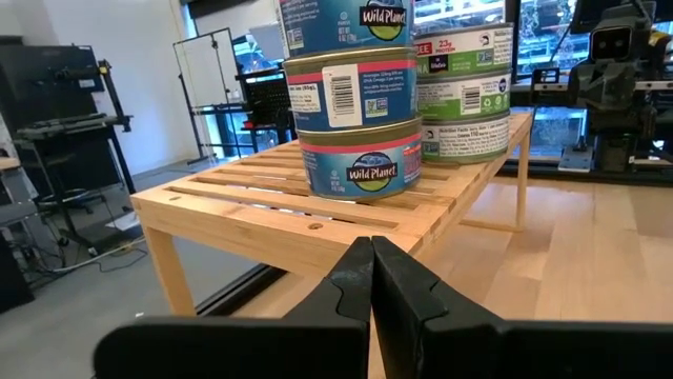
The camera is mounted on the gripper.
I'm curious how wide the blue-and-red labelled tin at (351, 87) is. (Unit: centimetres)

4.0 centimetres.

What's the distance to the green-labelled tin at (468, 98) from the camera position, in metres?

0.237 metres.

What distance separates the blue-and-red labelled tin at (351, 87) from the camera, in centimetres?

18.7 centimetres.

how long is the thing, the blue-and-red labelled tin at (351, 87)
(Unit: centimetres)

7.6 centimetres.

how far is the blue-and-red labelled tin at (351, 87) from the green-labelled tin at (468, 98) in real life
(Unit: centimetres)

9.8 centimetres.

